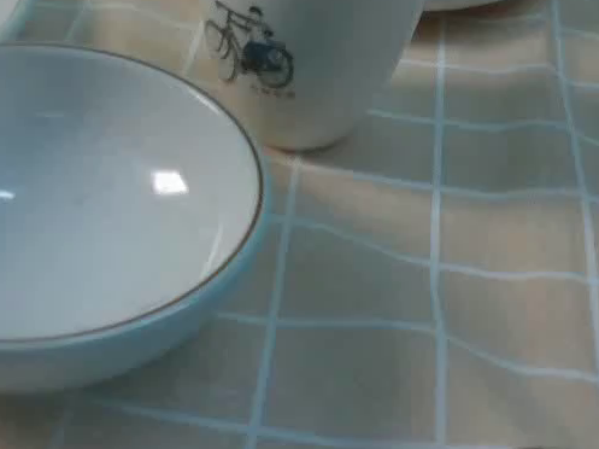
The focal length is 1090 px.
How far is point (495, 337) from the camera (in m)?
0.314
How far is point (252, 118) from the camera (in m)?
0.367
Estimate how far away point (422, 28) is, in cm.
44.6
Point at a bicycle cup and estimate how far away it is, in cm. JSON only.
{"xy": [310, 22], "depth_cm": 32.6}
